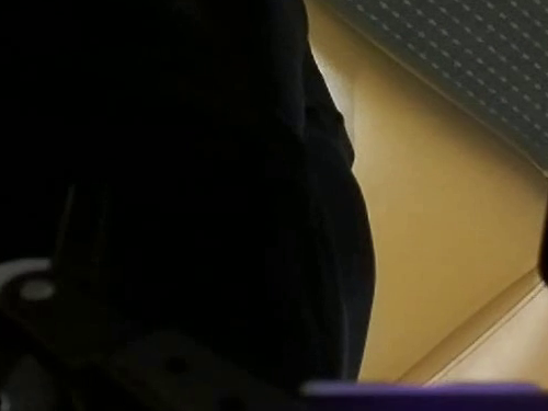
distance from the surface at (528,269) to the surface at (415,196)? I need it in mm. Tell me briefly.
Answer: They're about 184 millimeters apart.
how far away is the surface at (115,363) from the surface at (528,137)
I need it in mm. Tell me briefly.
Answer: Straight line: 1508 millimeters.
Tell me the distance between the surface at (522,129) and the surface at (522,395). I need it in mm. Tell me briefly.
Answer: Best guess: 1473 millimeters.
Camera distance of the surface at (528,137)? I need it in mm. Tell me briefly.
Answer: The surface at (528,137) sits about 1516 millimeters away.
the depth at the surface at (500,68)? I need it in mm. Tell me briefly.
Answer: Somewhere near 1449 millimeters.
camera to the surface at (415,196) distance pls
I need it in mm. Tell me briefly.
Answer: Roughly 976 millimeters.
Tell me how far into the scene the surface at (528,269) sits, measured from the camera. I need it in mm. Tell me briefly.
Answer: The depth is 1046 millimeters.
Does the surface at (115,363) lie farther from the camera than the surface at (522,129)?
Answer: no
